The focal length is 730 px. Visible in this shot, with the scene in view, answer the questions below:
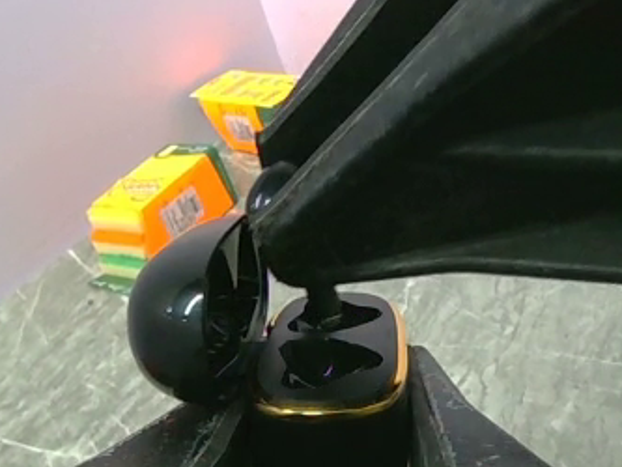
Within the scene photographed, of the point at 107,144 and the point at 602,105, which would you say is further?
the point at 107,144

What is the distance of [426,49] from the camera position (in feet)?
0.309

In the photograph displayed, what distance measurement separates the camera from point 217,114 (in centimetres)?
87.3

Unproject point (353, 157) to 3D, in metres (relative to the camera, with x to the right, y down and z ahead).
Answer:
(0.006, -0.010, 0.102)

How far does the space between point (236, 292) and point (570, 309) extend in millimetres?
424

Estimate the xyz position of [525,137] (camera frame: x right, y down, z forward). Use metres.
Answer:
(0.029, -0.013, 0.097)

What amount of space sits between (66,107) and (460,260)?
745mm

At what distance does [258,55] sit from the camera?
967mm

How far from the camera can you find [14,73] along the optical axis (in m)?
0.748

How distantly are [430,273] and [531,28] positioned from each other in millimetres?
46

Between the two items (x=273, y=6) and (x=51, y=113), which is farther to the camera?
(x=273, y=6)

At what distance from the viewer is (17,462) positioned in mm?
542

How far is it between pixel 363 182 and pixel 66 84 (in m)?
0.747

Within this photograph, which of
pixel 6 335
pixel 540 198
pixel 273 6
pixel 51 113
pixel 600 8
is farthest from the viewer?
pixel 273 6

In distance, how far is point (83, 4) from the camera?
78.8 cm

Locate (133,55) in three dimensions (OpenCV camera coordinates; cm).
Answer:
(-19.5, -19.7, 84.2)

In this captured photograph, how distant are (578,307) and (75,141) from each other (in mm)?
557

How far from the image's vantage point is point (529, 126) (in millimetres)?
97

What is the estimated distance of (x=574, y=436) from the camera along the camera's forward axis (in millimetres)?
403

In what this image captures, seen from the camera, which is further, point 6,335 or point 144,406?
point 6,335

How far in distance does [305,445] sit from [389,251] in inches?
1.35

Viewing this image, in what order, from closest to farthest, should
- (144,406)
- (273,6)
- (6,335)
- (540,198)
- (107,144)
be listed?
(540,198), (144,406), (6,335), (107,144), (273,6)

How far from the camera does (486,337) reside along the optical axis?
1.619 feet
